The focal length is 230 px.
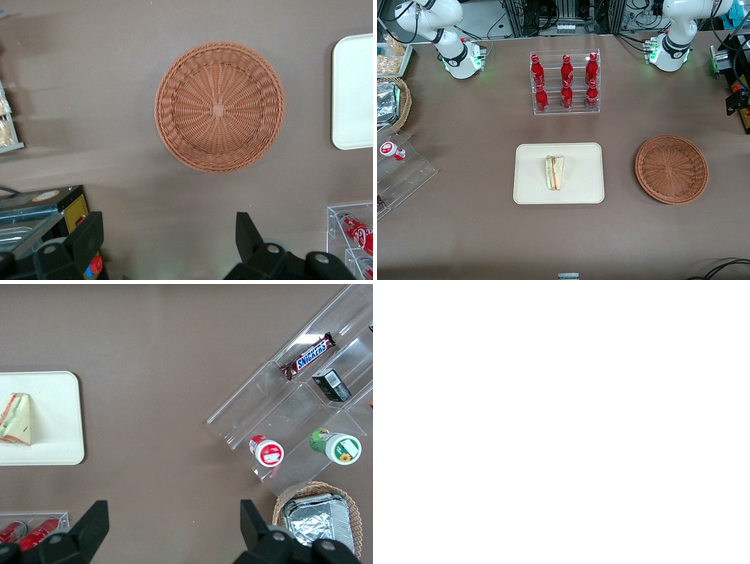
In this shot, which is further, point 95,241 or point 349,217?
point 349,217

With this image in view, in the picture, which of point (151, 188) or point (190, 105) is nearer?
point (190, 105)

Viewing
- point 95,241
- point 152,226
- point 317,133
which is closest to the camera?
point 95,241

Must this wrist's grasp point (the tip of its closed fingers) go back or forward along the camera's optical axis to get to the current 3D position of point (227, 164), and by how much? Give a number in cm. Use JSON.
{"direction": "forward", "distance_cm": 37.5}

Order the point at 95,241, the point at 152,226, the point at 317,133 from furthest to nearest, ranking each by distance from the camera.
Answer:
the point at 152,226, the point at 317,133, the point at 95,241

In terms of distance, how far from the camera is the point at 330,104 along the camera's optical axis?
0.549 metres

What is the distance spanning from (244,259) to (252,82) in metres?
0.475

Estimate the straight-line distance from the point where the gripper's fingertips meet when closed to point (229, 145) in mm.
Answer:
419

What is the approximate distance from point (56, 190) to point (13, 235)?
0.146 m

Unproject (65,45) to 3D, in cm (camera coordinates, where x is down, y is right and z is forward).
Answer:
(-23.6, -29.8, 54.6)

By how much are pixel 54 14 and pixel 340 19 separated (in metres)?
0.666

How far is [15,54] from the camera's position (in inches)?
21.81

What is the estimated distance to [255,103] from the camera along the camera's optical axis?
0.543 meters

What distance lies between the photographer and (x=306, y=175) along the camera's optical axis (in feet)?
1.924

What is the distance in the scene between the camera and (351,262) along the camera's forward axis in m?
0.611

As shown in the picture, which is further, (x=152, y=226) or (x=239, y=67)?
(x=152, y=226)

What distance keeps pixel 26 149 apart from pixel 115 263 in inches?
16.04

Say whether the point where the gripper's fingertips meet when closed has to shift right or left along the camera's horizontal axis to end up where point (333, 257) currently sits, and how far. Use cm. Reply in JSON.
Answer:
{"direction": "right", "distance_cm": 7.4}

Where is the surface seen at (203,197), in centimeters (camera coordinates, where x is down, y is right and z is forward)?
(14.5, 4.2, 60.9)

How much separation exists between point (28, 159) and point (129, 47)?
404 mm

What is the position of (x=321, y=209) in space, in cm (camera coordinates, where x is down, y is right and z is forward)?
(17.9, 35.7, 60.4)

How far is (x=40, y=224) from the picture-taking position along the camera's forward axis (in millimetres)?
443

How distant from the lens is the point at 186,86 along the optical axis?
21.35 inches

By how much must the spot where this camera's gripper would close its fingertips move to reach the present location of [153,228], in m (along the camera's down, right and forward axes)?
(0.189, -0.083, 0.471)

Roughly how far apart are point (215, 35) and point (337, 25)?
279 millimetres

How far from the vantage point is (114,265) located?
0.662 metres

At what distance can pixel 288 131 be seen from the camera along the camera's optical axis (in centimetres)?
56.6
